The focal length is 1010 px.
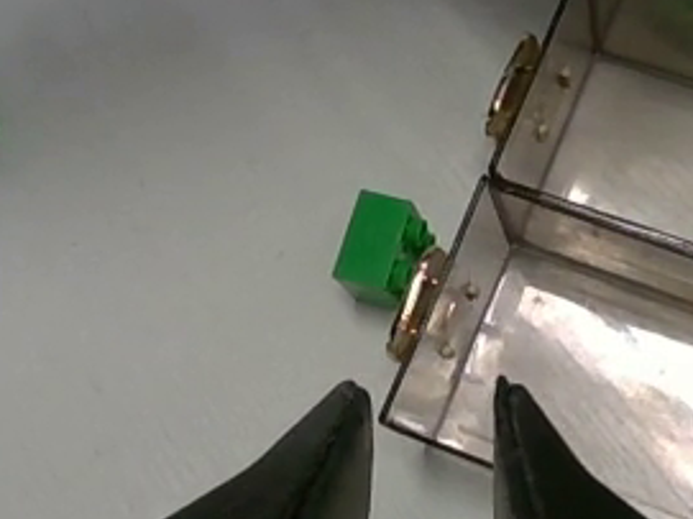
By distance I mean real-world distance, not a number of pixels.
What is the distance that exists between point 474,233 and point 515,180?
2.8 cm

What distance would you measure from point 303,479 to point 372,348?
252 millimetres

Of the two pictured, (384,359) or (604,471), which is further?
(384,359)

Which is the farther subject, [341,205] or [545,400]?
[341,205]

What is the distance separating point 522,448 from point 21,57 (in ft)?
1.208

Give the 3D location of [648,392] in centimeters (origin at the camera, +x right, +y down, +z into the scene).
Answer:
(10.1, 4.5, 32.6)

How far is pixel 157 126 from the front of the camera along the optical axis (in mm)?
407

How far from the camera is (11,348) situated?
0.395 metres

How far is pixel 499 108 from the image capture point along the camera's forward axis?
320 millimetres

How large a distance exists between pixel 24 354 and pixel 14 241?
1.81 inches

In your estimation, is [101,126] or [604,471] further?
[101,126]

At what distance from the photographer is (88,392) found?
38.1cm

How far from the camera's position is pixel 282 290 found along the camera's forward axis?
1.222ft

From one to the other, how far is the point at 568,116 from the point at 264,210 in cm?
11.8

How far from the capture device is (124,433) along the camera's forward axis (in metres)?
0.373

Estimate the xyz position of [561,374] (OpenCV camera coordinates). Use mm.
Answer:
(74, 39, 336)

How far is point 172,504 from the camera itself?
0.360 metres

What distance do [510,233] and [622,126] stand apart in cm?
6.2

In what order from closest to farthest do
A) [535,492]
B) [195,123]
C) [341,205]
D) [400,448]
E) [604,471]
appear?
[535,492]
[604,471]
[400,448]
[341,205]
[195,123]

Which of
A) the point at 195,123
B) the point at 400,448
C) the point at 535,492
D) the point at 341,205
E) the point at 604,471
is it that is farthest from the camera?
the point at 195,123

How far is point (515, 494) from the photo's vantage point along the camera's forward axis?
10.5cm

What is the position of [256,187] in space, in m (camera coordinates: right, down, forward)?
(-0.033, -0.027, 0.387)

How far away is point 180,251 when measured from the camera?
0.388 m
